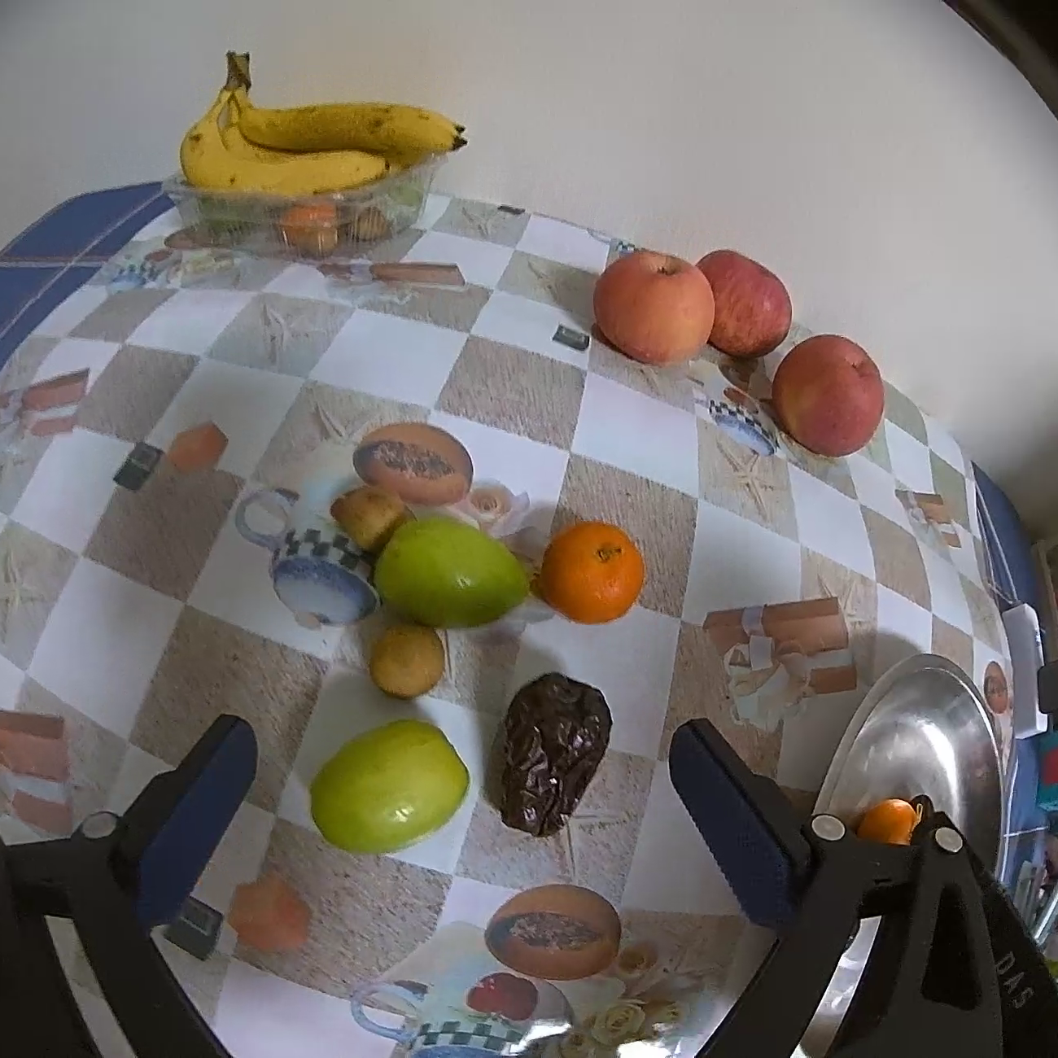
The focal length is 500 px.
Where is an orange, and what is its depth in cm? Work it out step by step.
Location: (592, 567)
Endpoints: (569, 617), (615, 525)
Size in pixels = sqrt((615 - 569)^2 + (617 - 525)^2) = 103 px
True size: about 3.8 cm
Distance from the camera = focal length * true size / size in pixels = 500 * 3.8 / 103 = 18.4 cm
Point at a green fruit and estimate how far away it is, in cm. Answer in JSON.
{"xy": [398, 780], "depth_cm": 13.3}
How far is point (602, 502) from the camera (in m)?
0.215
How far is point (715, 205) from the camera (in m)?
0.268
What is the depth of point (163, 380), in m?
0.221
